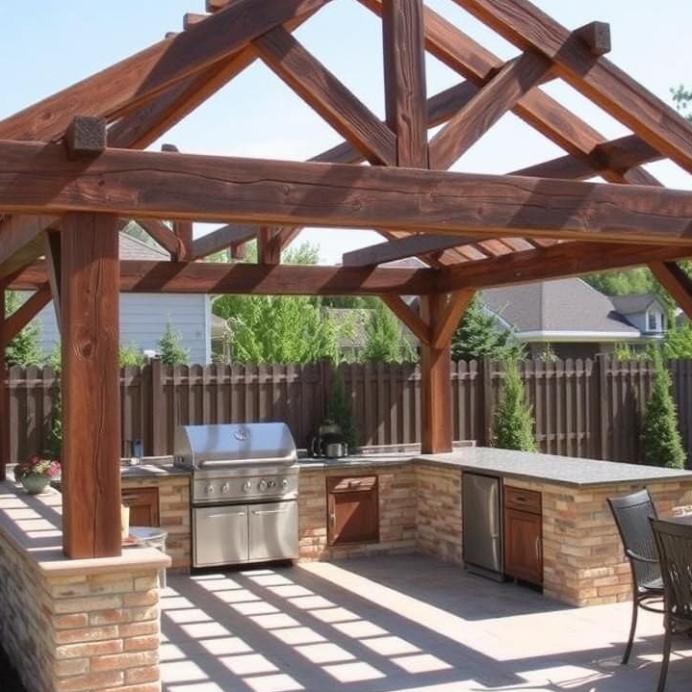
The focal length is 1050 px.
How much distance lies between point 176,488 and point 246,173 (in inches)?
190

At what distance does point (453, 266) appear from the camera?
10480 millimetres

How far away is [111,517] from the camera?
5.20 m

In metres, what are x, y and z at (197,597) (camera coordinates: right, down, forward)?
(-1.22, 2.07, 8.70)

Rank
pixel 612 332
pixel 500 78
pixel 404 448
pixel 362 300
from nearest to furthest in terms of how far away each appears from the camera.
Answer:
1. pixel 500 78
2. pixel 404 448
3. pixel 612 332
4. pixel 362 300

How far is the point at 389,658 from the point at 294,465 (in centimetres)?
325

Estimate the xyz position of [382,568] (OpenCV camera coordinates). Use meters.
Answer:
(0.34, 2.06, 9.83)

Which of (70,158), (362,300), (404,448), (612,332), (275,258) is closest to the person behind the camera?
(70,158)

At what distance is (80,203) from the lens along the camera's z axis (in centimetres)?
500

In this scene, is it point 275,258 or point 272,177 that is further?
point 275,258

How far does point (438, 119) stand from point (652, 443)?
28.9 ft

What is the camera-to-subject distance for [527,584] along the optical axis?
8.90m

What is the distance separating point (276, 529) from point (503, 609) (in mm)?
2524

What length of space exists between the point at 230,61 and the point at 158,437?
679 cm

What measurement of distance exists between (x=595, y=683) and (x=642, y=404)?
31.9ft

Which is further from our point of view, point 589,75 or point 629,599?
point 629,599

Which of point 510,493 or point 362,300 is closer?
point 510,493

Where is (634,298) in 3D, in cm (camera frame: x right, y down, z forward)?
(942, -155, 3443)

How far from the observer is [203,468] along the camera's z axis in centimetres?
952

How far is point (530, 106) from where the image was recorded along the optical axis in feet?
22.8

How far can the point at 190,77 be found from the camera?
582cm

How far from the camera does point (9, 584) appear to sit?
6.61 metres

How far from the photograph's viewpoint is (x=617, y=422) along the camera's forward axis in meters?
15.2
